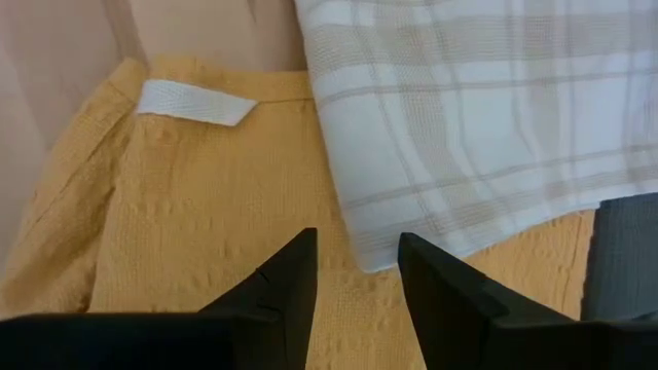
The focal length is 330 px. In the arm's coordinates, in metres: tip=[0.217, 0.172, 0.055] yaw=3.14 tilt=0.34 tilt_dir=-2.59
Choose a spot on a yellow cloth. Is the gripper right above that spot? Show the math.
Yellow cloth: at (196, 226)
Where the gripper would land: (345, 229)
Error right in the image ≈ -0.053 m
Error up in the image ≈ 0.000 m
Image right, in the arm's axes = (cos(yaw), sin(yaw)) = (cos(3.14), sin(3.14)) = (-1.000, 0.002)
Image up, in the arm's axes = (-sin(yaw), cos(yaw)) = (-0.002, -1.000)
Move = error right × image right + error up × image up = -0.053 × (-1.000, 0.002) + 0.000 × (-0.002, -1.000) = (0.053, 0.000) m
New position = tip + move = (0.217, 0.172) + (0.053, 0.000) = (0.270, 0.172) m
Length of the move = √(0.053² + 0.000²) = 0.053 m
Lined up (within 0.02 m)? 0.053 ≥ 0.02, so no
